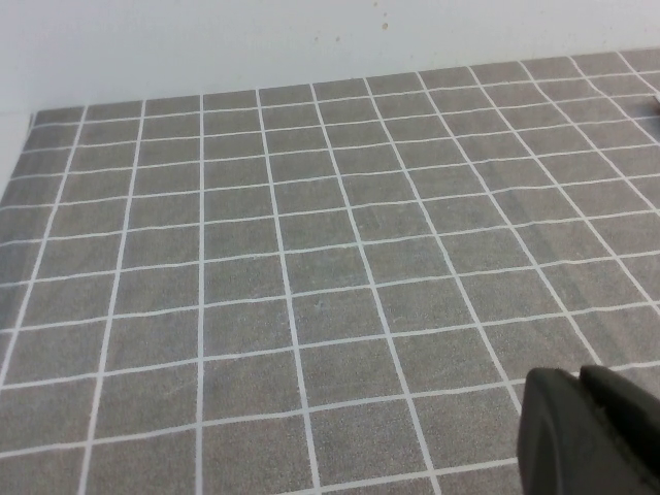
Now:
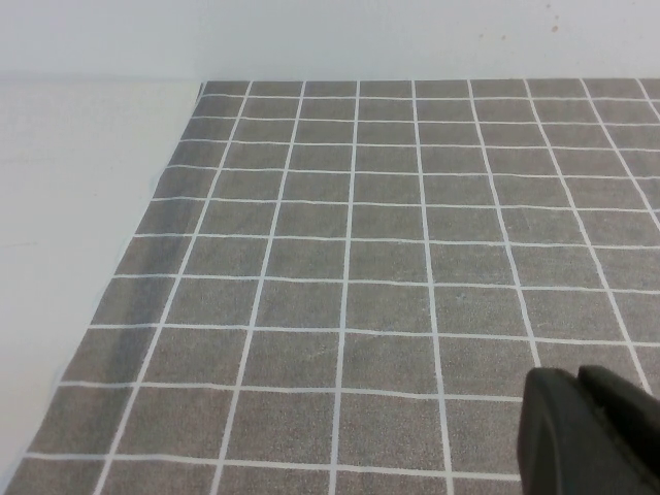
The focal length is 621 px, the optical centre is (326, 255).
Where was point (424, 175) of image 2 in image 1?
[275, 185]
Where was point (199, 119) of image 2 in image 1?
[30, 153]
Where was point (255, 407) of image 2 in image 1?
[110, 461]
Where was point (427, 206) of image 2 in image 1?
[280, 216]
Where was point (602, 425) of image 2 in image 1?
on the gripper
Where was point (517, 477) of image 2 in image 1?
[386, 480]
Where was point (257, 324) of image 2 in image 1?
[107, 369]
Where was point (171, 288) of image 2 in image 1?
[8, 344]
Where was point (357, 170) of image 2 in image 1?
[206, 188]
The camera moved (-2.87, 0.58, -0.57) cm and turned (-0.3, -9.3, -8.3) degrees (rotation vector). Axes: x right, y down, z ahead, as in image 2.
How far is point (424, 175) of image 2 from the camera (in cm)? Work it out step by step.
Same point in image 1: (275, 185)
Lens distortion: small
Corrected for the turn = (275, 185) rotated by (0.3, 9.3, 8.3) degrees = (387, 182)
Disparity in x = 387 - 424 = -37 px
Pixels from centre = 387 - 326 = 61 px
Depth = (focal length * move right - pixels from centre * move ahead) / disparity = (621 * (-2.87) - 61 * (-0.57)) / (-37) = (-1782.27 - (-34.77)) / (-37) = -1747.5 / (-37) = 47.2 cm
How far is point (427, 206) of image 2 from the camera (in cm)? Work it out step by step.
Same point in image 1: (280, 216)
Lens distortion: small
Corrected for the turn = (280, 216) rotated by (0.3, 9.3, 8.3) degrees = (387, 214)
Disparity in x = 387 - 427 = -40 px
Pixels from centre = 387 - 326 = 61 px
Depth = (focal length * move right - pixels from centre * move ahead) / disparity = (621 * (-2.87) - 61 * (-0.57)) / (-40) = (-1782.27 - (-34.77)) / (-40) = -1747.5 / (-40) = 43.7 cm
